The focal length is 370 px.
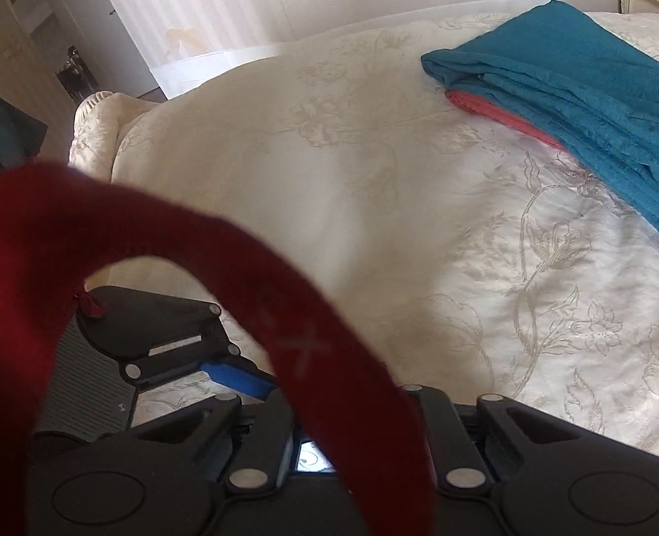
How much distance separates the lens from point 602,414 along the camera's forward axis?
14.9cm

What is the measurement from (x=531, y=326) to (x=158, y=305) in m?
0.211

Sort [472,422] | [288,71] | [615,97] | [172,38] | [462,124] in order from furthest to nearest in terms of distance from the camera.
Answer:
[172,38] > [288,71] > [462,124] > [615,97] > [472,422]

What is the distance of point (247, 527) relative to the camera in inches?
1.76

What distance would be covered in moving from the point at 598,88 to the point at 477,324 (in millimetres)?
229

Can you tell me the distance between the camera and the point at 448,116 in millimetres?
321

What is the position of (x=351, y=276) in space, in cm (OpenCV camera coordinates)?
(1.5, 0.6, 25.4)

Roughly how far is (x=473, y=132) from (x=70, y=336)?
0.335 m

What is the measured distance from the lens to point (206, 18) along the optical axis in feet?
3.419

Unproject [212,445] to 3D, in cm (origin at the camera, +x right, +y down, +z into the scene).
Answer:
(-2.6, 3.7, 7.0)

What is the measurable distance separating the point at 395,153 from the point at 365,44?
208 mm

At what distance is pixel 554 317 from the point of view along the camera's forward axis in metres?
0.192

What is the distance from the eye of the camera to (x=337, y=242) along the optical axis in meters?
0.271

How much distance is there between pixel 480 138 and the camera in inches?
11.72

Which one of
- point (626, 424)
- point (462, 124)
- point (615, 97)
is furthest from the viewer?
point (462, 124)

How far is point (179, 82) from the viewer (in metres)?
1.355

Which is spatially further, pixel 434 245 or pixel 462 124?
pixel 462 124

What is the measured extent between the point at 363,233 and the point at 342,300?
2.17 inches

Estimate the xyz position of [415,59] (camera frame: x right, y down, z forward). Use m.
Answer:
(0.093, -0.240, 0.366)

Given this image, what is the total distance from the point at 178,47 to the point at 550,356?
1566mm

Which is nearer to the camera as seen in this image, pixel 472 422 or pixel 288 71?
pixel 472 422

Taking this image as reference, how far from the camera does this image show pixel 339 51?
0.405m
